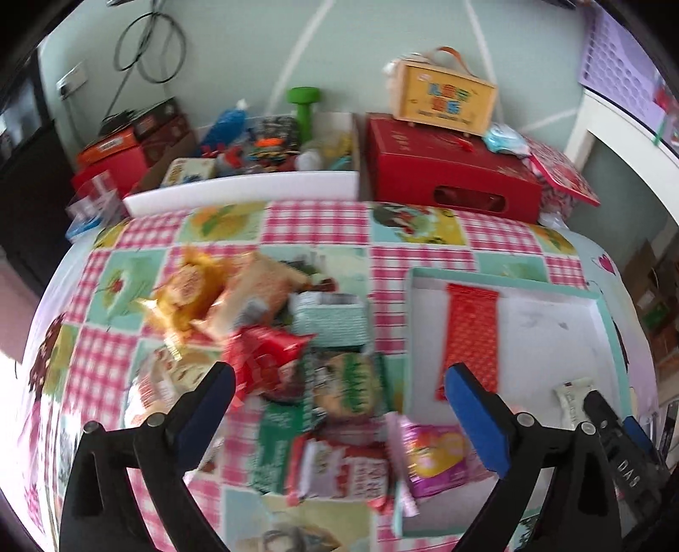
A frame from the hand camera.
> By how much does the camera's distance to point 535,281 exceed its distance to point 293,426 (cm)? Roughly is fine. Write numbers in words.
Six centimetres.
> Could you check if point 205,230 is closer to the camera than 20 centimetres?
No.
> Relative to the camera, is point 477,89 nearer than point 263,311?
No.
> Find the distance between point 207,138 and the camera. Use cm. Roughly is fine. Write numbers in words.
Forty-seven centimetres.
